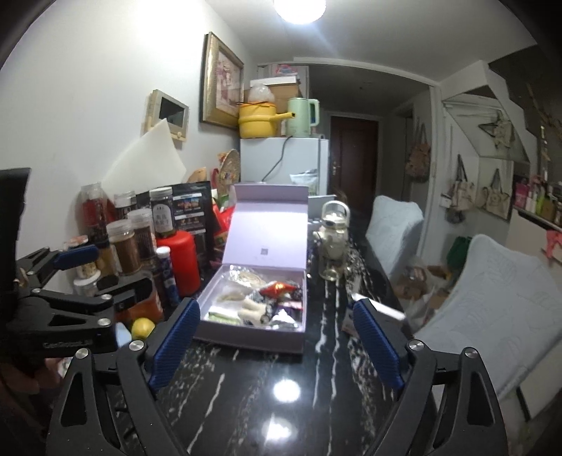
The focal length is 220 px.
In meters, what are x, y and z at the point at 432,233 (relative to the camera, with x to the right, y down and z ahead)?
(1.522, -0.052, 1.718)

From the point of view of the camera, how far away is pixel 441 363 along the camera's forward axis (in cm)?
6.0

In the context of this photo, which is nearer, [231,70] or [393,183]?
[231,70]

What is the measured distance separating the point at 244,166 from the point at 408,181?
7.971ft

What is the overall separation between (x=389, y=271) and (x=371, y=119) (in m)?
3.71

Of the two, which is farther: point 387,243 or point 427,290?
point 427,290

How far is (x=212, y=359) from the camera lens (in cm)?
33.9

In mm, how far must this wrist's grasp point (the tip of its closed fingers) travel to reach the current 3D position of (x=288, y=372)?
270

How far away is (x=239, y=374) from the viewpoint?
1.021 ft

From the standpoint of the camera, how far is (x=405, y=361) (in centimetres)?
6.6

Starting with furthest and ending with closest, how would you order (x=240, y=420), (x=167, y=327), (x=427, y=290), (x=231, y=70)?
1. (x=427, y=290)
2. (x=231, y=70)
3. (x=240, y=420)
4. (x=167, y=327)

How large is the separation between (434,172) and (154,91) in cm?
212.9

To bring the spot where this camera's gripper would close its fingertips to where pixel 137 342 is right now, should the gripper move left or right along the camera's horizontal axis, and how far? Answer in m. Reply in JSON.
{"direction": "left", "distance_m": 0.062}

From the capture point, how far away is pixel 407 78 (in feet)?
4.21

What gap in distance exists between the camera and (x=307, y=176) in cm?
87.8

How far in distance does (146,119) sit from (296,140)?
809mm

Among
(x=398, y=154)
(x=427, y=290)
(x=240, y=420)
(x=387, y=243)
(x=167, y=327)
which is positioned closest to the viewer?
(x=167, y=327)

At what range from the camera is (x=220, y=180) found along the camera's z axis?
0.81 metres

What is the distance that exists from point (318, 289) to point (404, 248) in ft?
1.06

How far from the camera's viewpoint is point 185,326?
98 millimetres

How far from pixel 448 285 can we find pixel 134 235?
86.30 inches

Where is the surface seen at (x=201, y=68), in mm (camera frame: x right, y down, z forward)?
(-356, -801, 737)

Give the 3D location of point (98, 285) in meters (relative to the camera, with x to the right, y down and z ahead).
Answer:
(-0.381, 0.098, 0.338)

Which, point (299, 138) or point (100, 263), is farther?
point (299, 138)

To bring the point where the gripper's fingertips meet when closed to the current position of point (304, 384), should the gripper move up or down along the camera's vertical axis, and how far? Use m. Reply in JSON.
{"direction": "down", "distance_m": 0.201}

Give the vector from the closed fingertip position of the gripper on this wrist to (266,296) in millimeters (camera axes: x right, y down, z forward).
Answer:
(-24, 85, 314)

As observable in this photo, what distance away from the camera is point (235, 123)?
3.736 feet
